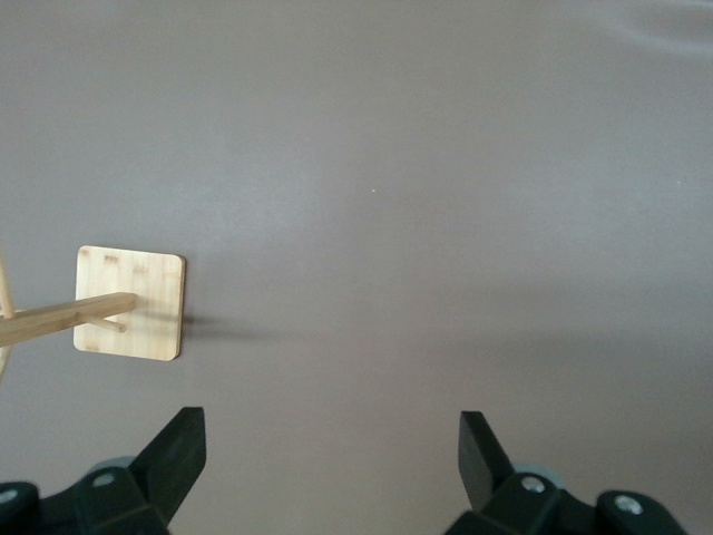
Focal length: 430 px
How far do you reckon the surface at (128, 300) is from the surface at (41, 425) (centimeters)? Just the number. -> 26.2
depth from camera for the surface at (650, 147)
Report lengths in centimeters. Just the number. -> 60.7
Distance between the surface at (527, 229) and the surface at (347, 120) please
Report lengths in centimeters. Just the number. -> 30.3
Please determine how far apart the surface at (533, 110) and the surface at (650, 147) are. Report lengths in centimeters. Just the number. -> 17.4
